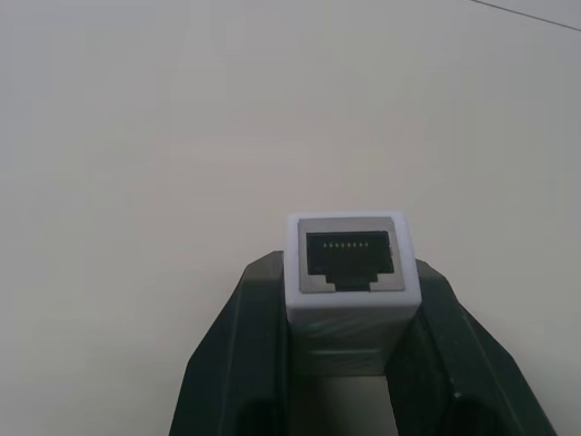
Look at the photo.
Query: camera to the white coupler @ <348, 267> distance pls
Reply in plain English.
Result: I'd say 3 inches.
Query: Roughly how far is point <432, 425> from point <306, 320> in the actual scene? Reply in plain English.
Result: About 1 inch.
Query: Estimate how far from the lens point <292, 253> is. Reply in plain English.
Result: The camera is 3 inches from point <292, 253>.
Query: How far does the camera sit from point <400, 328>? Reply in plain English.
Result: Around 3 inches.
Query: How far is point <412, 294> from where the picture was taken? Reply in plain English.
Result: 3 inches.
